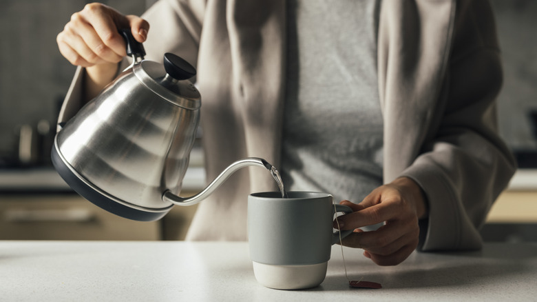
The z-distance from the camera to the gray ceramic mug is seventy-one centimetres.
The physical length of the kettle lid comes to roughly eight centimetres.
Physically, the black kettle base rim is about twelve centimetres in length.
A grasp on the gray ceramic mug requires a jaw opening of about nine centimetres.
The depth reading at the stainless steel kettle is seventy-five centimetres.
